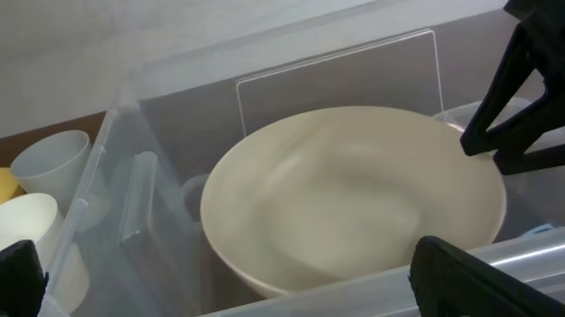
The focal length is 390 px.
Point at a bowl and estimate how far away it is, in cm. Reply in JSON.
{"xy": [349, 193], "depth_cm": 30.4}
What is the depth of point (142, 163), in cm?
28.9
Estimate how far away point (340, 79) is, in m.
0.368
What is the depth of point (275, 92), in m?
0.368
